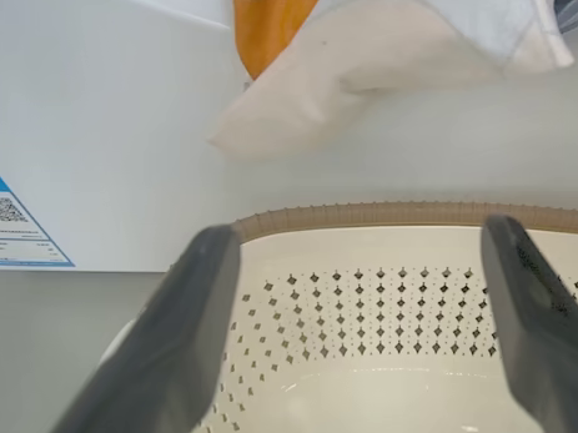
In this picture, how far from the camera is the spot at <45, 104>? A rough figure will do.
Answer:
The spot at <45, 104> lies at roughly 295 millimetres from the camera.
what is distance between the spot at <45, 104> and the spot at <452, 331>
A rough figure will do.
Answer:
The estimated distance from the spot at <452, 331> to the spot at <45, 104> is 264 millimetres.
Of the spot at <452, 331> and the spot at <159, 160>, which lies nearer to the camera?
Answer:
Out of the spot at <452, 331> and the spot at <159, 160>, closest to the camera is the spot at <159, 160>.
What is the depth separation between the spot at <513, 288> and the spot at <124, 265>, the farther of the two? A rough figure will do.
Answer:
The additional distance from the camera to the spot at <124, 265>, beyond the spot at <513, 288>, is 349 millimetres.
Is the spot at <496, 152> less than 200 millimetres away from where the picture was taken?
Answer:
no
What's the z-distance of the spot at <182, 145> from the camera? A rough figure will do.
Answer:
From the viewpoint of this photo, the spot at <182, 145> is 315 millimetres away.
